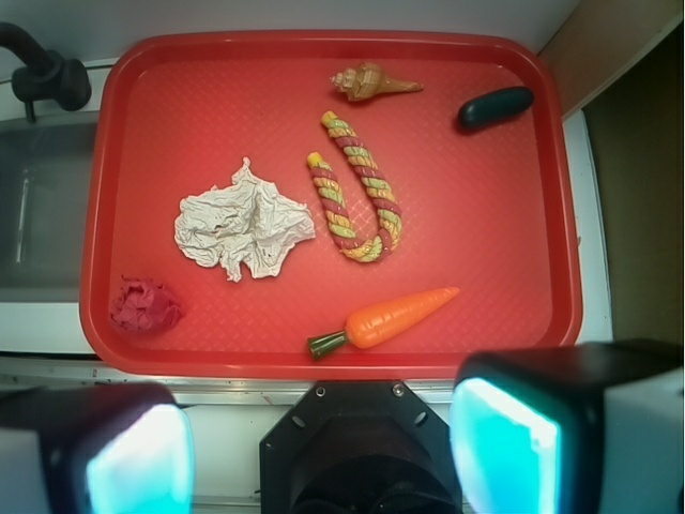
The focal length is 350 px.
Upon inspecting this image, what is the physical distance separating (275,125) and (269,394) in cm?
23.6

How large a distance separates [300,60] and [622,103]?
291 mm

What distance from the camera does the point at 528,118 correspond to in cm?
31.9

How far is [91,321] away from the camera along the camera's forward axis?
285 mm

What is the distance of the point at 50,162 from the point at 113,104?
8.5 cm

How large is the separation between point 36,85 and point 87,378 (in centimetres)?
26.6

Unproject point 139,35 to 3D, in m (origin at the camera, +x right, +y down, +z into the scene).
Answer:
(-0.182, -0.222, 0.325)

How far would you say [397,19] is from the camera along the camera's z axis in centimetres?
30.7

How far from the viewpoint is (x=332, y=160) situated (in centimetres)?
31.5

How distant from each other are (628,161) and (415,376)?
0.851ft

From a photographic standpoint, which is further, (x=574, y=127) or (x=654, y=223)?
(x=574, y=127)

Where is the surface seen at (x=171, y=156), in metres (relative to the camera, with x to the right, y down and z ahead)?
(-0.140, -0.096, 0.316)

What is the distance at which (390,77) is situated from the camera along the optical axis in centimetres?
31.4

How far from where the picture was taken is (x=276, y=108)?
32.1 centimetres

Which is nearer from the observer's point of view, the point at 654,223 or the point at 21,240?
the point at 654,223

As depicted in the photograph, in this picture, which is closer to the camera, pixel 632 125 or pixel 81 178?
pixel 632 125

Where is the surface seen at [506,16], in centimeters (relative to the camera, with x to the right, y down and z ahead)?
(15.9, -21.6, 28.9)

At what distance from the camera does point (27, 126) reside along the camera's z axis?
0.324 meters

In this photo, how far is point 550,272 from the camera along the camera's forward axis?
30.5 centimetres

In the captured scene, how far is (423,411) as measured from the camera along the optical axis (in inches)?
10.90

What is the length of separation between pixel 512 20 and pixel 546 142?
11.3cm
